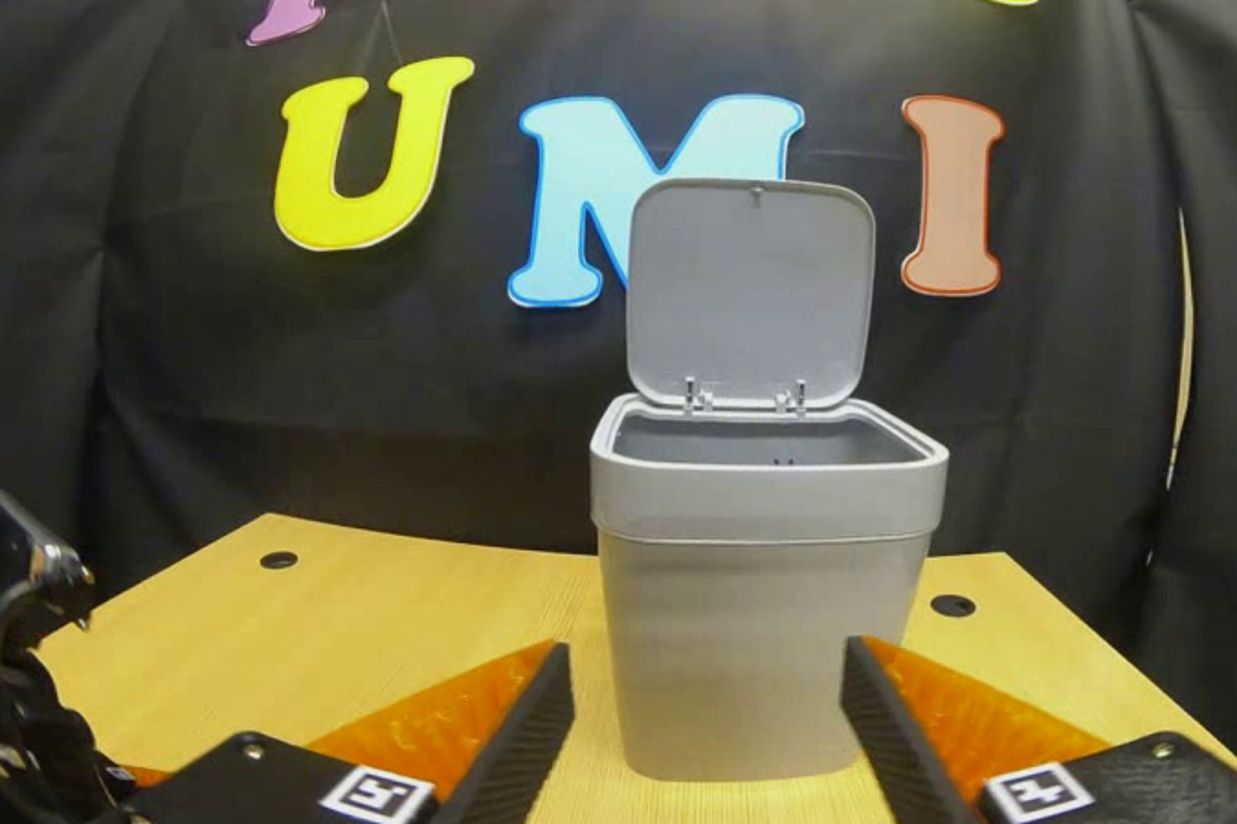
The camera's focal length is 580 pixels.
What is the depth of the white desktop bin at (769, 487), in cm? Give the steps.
Real span: about 18.5 cm
Edges: (591, 479), (944, 479)
Span in the image = 944 - 591 = 353 px
Depth = focal length * real span / span in the image = 580 * 18.5 / 353 = 30.4 cm
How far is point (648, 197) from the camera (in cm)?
40.4
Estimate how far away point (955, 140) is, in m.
0.626
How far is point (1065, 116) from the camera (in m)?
0.621
